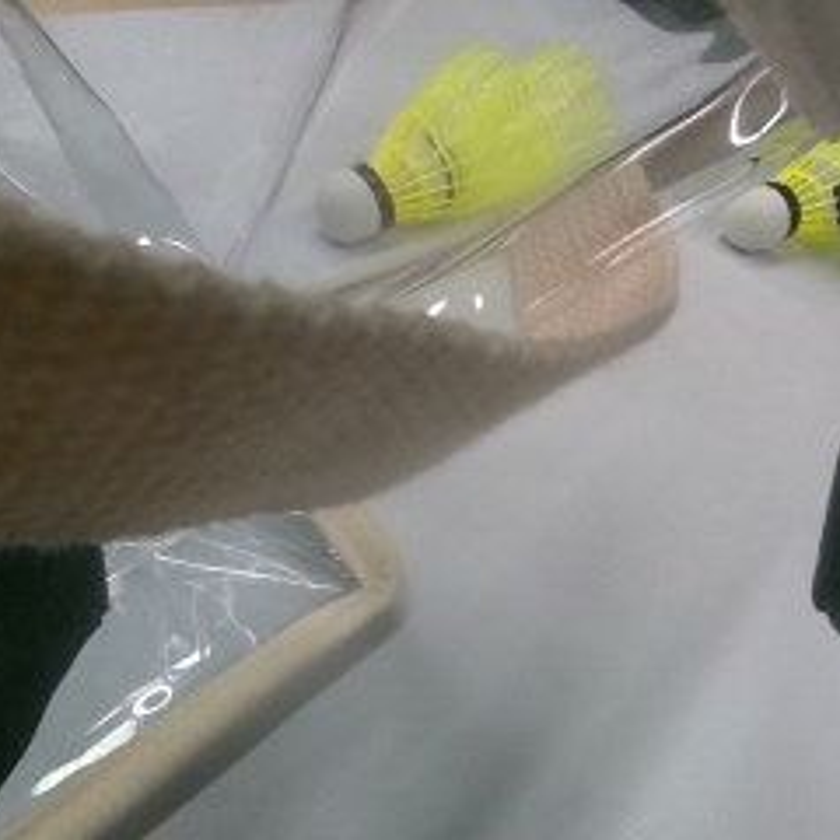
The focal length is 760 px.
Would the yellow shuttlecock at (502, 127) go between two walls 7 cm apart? Yes.
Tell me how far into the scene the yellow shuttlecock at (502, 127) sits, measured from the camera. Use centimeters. ~27.4 cm.
